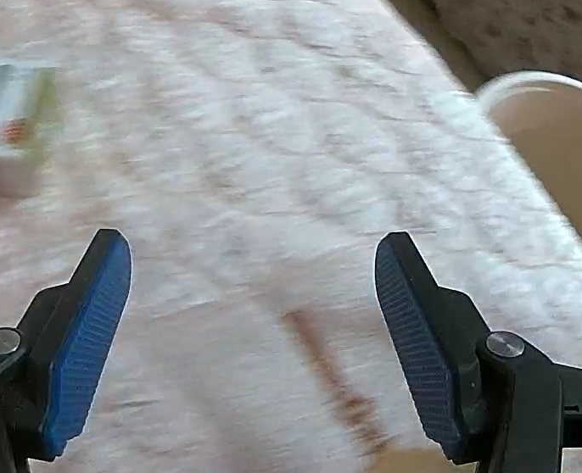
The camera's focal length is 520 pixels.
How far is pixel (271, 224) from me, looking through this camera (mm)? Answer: About 203 millimeters.
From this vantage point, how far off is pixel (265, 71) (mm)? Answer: About 238 millimeters.
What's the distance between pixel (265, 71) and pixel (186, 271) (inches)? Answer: About 4.2 inches.
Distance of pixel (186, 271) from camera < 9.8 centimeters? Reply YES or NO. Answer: NO.
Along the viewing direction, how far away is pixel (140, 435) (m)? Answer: About 0.160 meters.
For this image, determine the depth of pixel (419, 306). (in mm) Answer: About 96 millimeters.
